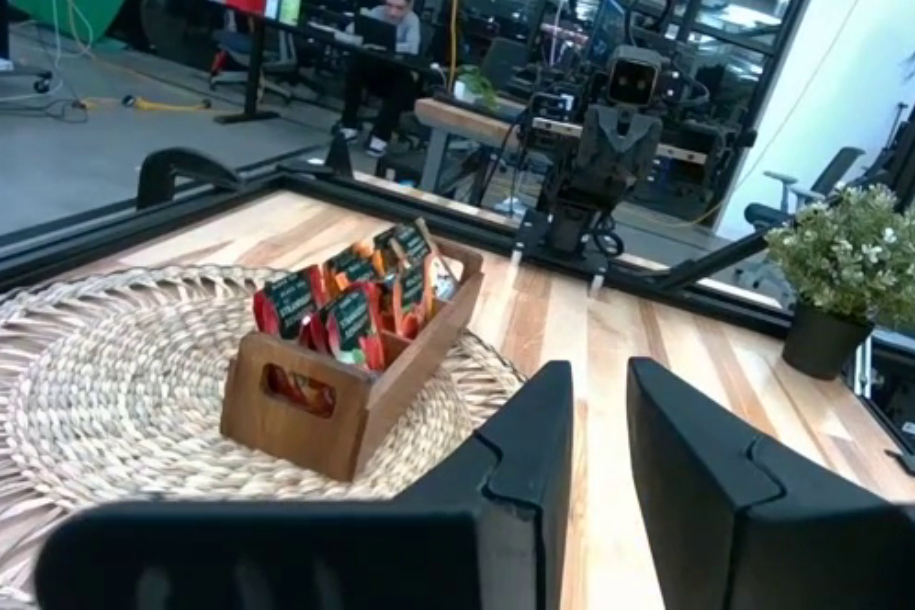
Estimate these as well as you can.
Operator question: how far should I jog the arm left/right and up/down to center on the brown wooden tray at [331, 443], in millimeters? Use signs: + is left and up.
(130, -138)
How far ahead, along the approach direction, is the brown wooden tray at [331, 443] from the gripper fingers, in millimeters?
180
